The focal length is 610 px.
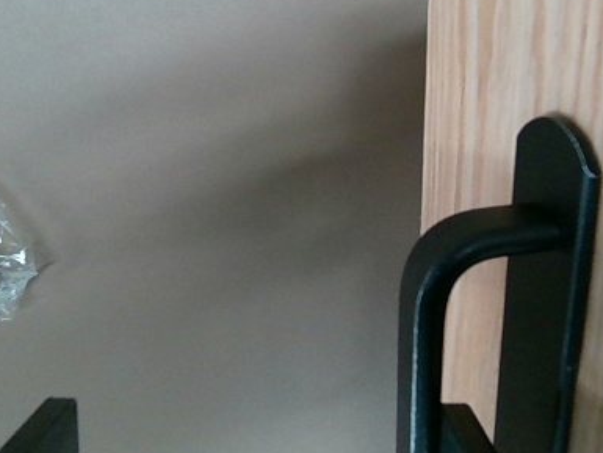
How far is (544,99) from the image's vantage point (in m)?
0.144

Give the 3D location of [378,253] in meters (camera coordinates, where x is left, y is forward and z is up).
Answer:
(-0.051, 0.407, -0.017)

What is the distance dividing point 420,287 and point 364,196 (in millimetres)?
252

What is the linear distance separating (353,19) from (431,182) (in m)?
0.178

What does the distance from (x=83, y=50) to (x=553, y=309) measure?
27.9 cm

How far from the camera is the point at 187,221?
0.375m

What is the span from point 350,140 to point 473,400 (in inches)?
8.47

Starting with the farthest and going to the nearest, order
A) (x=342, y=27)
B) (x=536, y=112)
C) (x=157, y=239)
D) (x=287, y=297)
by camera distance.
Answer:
(x=287, y=297)
(x=157, y=239)
(x=342, y=27)
(x=536, y=112)

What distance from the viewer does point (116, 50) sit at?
1.077ft

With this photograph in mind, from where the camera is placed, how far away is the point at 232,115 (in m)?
0.354

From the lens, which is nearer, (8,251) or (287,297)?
(8,251)

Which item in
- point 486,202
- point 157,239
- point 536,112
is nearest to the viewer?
point 536,112

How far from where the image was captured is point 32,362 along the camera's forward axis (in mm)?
391

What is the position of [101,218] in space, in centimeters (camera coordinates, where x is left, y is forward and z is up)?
(12.0, 36.4, 0.5)

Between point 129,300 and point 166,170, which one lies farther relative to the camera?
point 129,300

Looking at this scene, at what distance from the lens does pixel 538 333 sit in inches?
5.97

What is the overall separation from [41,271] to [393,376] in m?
0.252

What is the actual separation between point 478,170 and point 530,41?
4.0cm

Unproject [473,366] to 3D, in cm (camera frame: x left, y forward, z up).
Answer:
(-5.1, 18.4, -4.1)

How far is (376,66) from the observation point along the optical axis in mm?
358

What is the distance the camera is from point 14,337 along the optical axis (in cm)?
38.2

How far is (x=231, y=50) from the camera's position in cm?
33.9

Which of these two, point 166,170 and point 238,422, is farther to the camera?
point 238,422
